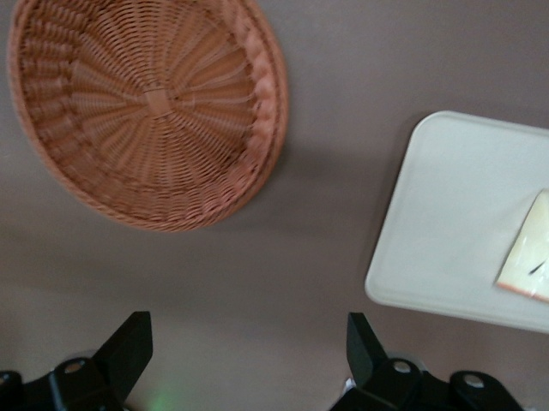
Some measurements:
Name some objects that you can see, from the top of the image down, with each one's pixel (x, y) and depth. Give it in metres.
- brown wicker basket: [160, 115], 0.392 m
- white plastic tray: [467, 186], 0.410 m
- white cheese wedge: [525, 271], 0.447 m

